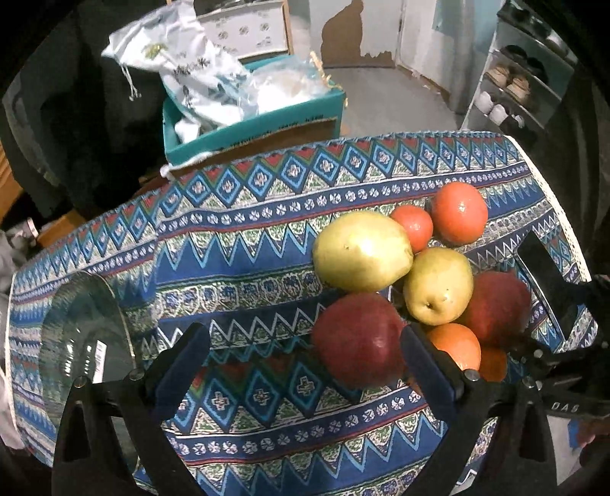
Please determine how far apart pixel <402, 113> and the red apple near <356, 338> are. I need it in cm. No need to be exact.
My estimate is 117 centimeters.
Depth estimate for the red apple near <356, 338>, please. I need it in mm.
Around 127 millimeters.
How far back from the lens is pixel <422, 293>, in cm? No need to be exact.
It's roughly 15 centimeters from the lens.
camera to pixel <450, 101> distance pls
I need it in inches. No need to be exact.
The camera is 36 inches from pixel <450, 101>.
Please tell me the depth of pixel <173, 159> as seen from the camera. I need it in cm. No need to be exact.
That's 33 centimeters.
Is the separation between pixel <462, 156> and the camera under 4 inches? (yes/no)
No
